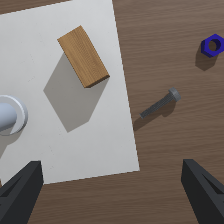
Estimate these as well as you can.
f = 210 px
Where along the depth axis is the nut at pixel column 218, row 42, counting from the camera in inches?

16.7 inches

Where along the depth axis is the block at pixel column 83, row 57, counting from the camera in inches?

15.2 inches

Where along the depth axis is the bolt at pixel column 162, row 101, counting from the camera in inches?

17.1 inches

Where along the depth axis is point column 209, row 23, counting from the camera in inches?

17.0 inches

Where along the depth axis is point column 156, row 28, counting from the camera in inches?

17.2 inches

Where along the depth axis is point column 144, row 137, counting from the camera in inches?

18.4 inches

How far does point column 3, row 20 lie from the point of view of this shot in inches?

17.8 inches

